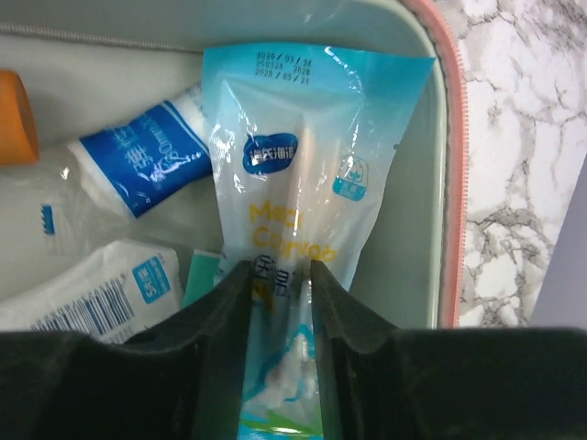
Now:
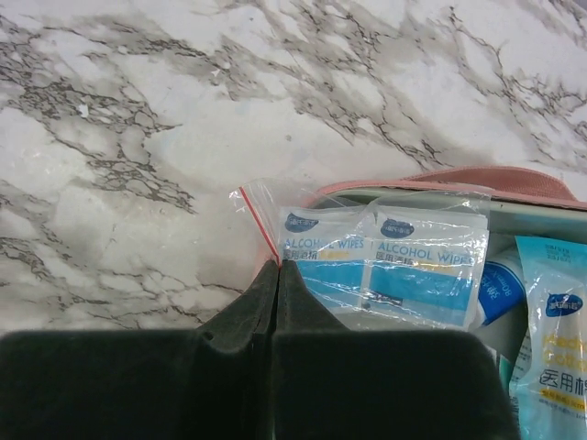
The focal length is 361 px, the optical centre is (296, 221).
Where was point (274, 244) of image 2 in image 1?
out of view
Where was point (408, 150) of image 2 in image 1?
out of view
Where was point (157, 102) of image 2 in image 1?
out of view
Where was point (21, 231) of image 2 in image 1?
out of view
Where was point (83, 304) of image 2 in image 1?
out of view
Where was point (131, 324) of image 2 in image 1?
out of view
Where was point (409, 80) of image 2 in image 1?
out of view
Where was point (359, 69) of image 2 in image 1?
out of view
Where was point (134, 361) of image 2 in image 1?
on the gripper
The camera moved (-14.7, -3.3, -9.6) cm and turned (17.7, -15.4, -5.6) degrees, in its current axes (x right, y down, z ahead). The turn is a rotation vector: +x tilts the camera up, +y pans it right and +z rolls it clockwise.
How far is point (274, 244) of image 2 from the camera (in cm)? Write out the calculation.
Match in image 1: out of view, so can't triangulate
Depth ~ 16.5 cm
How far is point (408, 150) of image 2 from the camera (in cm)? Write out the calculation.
Match in image 1: out of view, so can't triangulate
Depth ~ 26.8 cm
